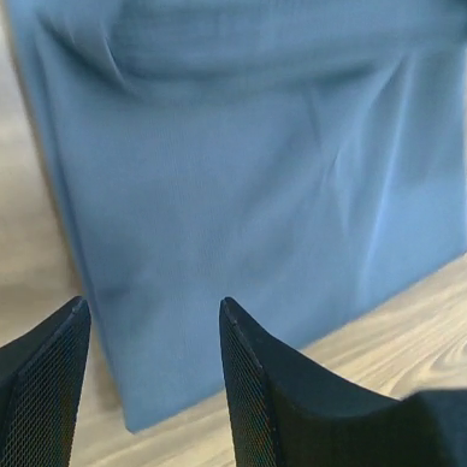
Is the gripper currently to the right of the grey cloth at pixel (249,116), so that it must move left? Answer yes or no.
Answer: no
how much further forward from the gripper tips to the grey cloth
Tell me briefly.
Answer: 88 millimetres or so.
